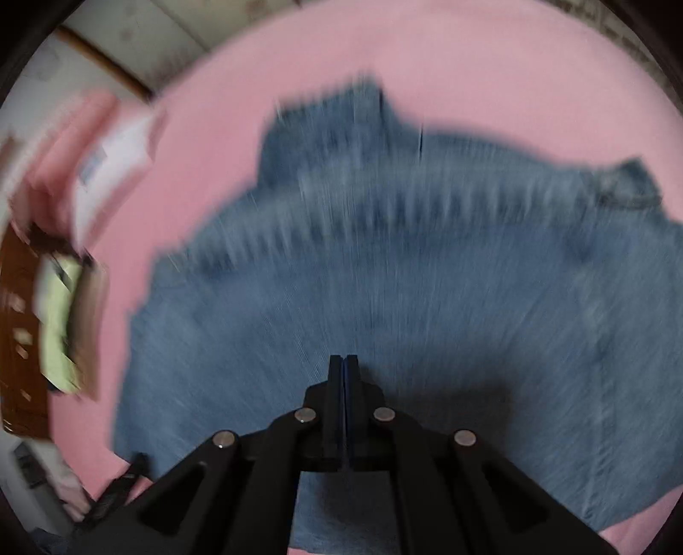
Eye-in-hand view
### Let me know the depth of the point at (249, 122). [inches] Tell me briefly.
The point at (249, 122) sits about 10.0 inches away.

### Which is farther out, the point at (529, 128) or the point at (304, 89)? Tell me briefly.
The point at (304, 89) is the more distant one.

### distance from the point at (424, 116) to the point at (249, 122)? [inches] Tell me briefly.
~8.6 inches

